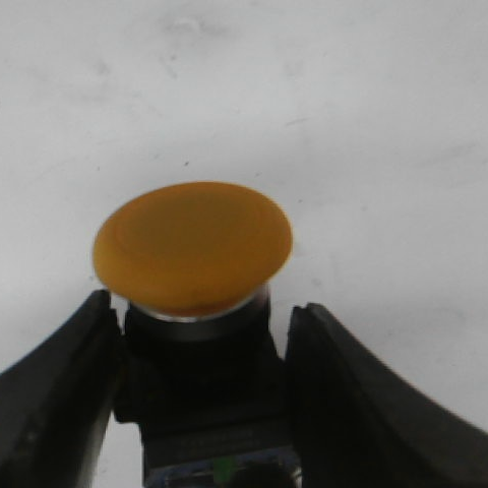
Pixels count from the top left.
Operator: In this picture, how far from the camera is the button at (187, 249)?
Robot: 10.1 centimetres
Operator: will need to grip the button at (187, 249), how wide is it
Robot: 4.2 centimetres
